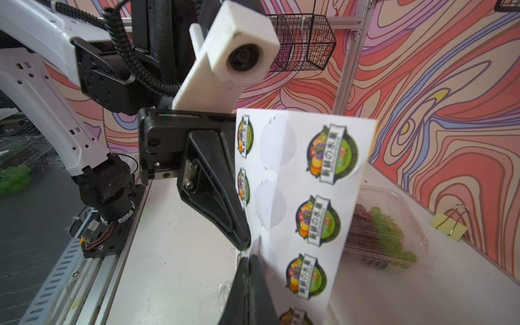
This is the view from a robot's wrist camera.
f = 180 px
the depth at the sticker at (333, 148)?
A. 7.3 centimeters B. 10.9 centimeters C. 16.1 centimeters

A

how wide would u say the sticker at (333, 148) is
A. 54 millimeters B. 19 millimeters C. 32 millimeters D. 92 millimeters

B

